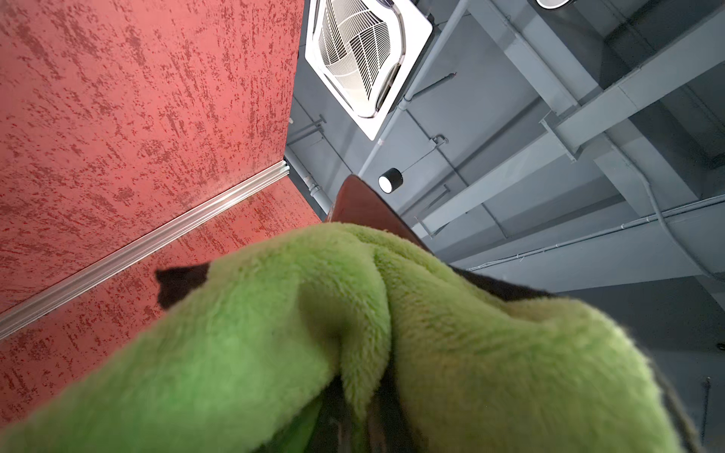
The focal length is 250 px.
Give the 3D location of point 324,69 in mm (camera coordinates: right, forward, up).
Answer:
(-300, 2133, 1223)

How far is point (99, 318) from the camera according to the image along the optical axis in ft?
1.904

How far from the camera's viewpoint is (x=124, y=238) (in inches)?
23.08

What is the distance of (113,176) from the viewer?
0.431 m

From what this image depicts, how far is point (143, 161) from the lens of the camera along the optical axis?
44.7cm

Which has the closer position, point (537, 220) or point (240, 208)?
point (240, 208)

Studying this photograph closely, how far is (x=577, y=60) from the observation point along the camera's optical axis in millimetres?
1304

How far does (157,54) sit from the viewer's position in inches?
12.86

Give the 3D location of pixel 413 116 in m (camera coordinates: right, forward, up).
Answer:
(0.571, 2.700, 1.082)

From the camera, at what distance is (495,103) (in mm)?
2091

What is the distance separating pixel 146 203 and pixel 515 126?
2.418 m

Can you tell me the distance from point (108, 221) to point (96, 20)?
0.391 metres

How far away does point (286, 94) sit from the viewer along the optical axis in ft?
1.840

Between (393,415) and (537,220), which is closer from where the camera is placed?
(393,415)

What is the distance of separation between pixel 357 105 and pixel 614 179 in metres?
1.724

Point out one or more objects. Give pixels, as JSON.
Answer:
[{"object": "green cloth", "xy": [353, 333]}]

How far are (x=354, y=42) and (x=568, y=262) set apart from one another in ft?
6.944

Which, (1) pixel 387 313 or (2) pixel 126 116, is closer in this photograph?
(1) pixel 387 313
